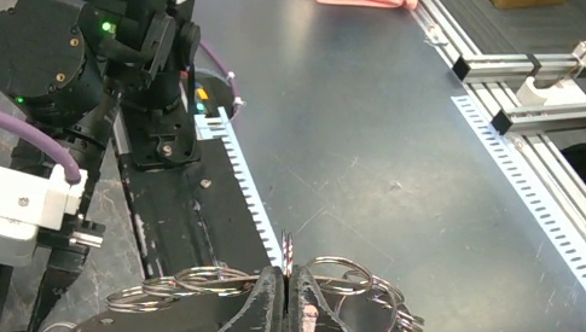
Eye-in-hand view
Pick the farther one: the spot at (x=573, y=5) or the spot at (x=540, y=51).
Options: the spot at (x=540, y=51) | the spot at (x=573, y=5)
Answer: the spot at (x=573, y=5)
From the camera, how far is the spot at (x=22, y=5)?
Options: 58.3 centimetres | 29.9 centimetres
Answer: 29.9 centimetres
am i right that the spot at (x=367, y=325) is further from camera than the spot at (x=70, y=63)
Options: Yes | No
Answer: No
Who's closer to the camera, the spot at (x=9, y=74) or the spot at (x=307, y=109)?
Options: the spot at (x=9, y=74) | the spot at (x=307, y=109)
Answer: the spot at (x=9, y=74)
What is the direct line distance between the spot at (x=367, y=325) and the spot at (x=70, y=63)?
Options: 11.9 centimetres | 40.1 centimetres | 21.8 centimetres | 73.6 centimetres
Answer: 21.8 centimetres
